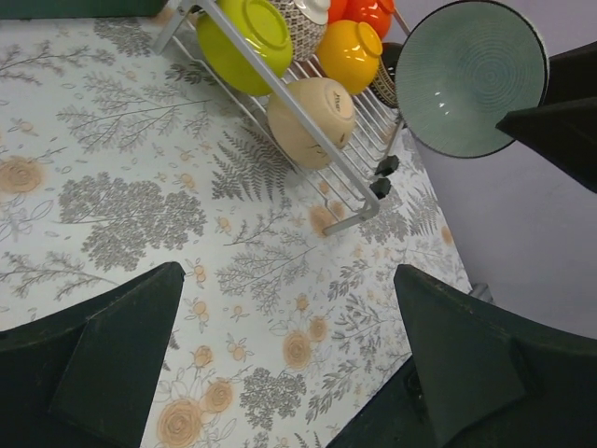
pixel x=248, y=255 camera range	0.401 m
pixel x=506, y=38 depth estimate	0.247 m
depth to pixel x=470, y=149	0.284 m
point-to-point distance pixel x=193, y=263–pixel x=470, y=149	0.264 m
spatial distance pixel x=248, y=255 to pixel x=434, y=108	0.232 m
pixel x=434, y=108 vs pixel x=193, y=263 nearer	Pixel x=434, y=108
Distance (pixel x=506, y=38, pixel x=378, y=413)	0.430 m
